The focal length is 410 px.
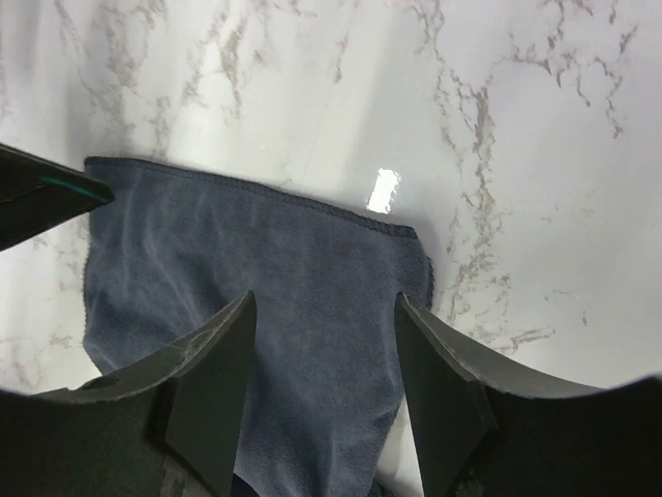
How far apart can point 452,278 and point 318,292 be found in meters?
0.076

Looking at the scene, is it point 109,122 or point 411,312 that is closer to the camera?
point 411,312

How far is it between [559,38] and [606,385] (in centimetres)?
14.6

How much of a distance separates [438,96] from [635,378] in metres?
0.147

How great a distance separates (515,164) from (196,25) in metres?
0.204

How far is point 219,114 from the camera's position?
0.809ft

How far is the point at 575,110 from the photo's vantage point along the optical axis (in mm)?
163

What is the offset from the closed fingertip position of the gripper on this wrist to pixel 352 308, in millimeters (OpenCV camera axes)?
(15, 11, 74)

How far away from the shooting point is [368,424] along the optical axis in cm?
22.9

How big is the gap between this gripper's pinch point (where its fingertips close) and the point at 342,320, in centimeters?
8.1

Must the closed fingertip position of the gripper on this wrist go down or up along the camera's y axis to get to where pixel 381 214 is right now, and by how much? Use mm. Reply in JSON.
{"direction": "up", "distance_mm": 39}

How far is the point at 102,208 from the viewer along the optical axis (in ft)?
1.014

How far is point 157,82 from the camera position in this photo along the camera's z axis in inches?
10.50

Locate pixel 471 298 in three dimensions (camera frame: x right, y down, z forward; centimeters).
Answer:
(6.8, 2.3, 19.3)

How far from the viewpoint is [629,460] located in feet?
0.129

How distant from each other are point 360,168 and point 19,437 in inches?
7.28

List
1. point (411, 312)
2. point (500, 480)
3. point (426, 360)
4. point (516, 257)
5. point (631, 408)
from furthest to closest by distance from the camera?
point (516, 257), point (411, 312), point (426, 360), point (500, 480), point (631, 408)

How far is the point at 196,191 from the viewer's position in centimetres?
26.3

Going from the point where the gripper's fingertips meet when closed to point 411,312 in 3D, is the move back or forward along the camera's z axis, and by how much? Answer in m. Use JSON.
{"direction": "back", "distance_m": 0.022}

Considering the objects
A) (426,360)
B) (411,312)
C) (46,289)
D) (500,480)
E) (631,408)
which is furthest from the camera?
(46,289)

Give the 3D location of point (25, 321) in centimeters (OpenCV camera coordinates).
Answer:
(-30.1, 7.1, 39.5)

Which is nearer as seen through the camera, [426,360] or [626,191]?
[426,360]

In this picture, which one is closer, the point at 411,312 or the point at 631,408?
the point at 631,408

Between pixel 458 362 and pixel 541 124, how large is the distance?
12.8 cm

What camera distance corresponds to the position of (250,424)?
248 mm

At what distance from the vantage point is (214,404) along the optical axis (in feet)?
0.324

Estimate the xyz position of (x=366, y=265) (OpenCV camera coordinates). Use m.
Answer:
(0.020, 0.008, 0.214)
